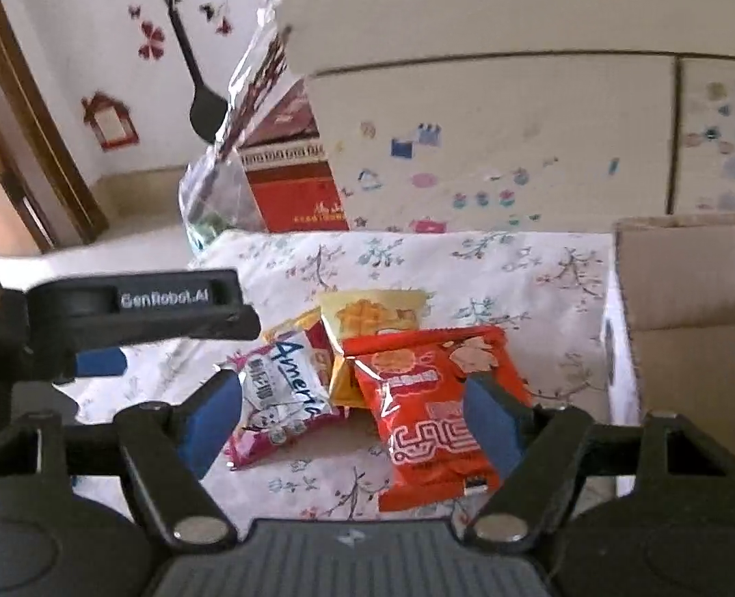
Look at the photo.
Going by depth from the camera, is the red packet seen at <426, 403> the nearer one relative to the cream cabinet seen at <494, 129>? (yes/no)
yes

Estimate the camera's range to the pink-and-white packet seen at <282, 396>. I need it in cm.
Somewhere near 29.3 centimetres.

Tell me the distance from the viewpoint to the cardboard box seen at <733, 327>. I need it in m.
Its depth is about 0.249 metres.

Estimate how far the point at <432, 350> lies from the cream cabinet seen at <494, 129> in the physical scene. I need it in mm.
About 164 millimetres, straight-line.

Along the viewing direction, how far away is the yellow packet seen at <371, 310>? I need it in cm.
Estimated at 30.5 centimetres.

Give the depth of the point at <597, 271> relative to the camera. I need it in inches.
The point at <597, 271> sits about 12.9 inches away.

